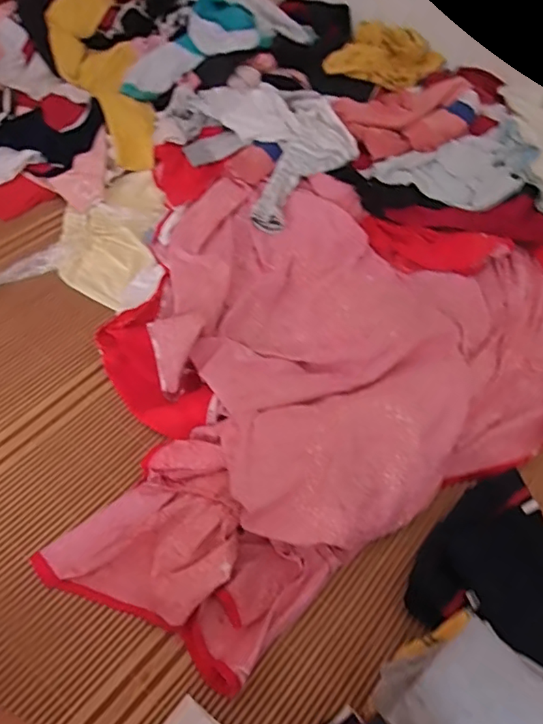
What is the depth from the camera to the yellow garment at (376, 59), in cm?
149.6
